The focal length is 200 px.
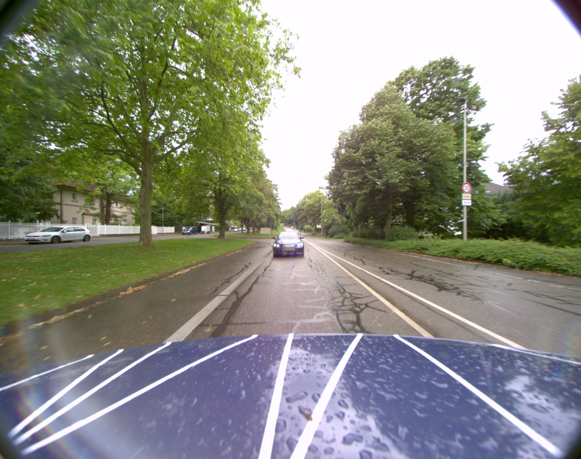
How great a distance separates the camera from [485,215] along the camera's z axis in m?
19.6

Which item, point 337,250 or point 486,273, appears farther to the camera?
point 337,250

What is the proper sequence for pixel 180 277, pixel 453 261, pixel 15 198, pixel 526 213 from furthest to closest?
pixel 15 198
pixel 526 213
pixel 453 261
pixel 180 277

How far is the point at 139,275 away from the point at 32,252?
941 cm

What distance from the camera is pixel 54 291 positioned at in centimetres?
530

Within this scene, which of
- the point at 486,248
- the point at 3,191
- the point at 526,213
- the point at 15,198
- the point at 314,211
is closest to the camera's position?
the point at 486,248

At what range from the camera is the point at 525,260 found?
8.35 metres

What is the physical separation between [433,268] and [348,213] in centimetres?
3215

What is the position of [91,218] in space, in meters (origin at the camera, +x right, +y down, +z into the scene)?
(-32.04, -2.08, 32.62)

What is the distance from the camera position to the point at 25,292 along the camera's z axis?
16.7 feet

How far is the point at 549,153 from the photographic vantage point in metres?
10.9

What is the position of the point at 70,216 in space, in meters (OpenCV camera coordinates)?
(-32.00, -2.18, 29.47)

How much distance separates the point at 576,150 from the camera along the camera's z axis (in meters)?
11.2

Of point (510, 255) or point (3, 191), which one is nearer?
point (510, 255)

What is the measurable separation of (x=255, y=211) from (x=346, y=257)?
1499 centimetres

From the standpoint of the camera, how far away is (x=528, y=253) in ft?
27.9

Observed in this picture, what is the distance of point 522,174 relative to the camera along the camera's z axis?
13.4m

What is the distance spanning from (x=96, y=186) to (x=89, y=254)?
25.5 meters

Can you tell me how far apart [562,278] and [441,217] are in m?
11.2

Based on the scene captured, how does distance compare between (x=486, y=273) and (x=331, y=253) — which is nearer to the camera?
(x=486, y=273)

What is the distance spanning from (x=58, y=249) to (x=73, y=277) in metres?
9.30

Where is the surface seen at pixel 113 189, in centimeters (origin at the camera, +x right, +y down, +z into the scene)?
(-2289, -548, 2621)

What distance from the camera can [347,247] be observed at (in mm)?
19128
